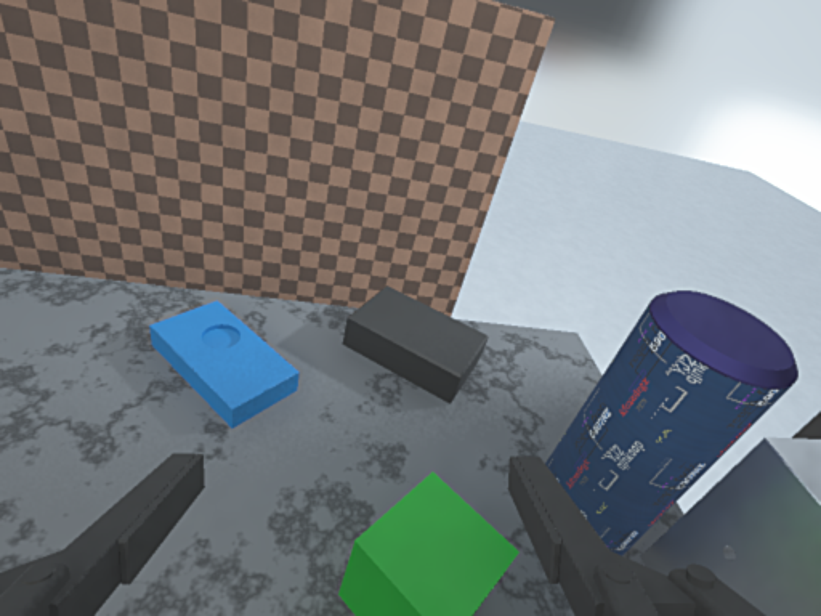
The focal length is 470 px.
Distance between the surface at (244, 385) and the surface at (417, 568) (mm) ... 134mm
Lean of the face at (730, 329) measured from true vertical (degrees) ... 90°
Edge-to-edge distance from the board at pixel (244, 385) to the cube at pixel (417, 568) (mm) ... 98mm
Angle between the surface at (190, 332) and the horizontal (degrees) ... 0°
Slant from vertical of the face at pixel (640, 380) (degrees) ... 0°
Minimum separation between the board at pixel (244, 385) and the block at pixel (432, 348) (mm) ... 48mm
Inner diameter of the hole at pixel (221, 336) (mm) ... 22mm
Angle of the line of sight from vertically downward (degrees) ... 55°
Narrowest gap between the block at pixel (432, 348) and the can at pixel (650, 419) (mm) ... 65mm
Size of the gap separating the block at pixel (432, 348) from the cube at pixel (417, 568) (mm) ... 85mm
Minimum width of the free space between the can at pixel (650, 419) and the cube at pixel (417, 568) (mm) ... 46mm
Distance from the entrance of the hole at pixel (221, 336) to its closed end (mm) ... 3mm
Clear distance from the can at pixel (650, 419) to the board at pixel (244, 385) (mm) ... 142mm
